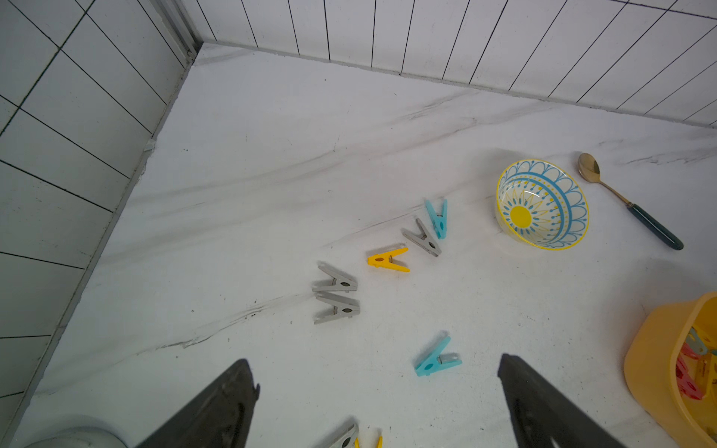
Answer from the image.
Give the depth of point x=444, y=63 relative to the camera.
Roughly 17.7 in
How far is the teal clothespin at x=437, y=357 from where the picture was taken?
Roughly 11.7 in
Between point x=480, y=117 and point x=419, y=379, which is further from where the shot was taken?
Point x=480, y=117
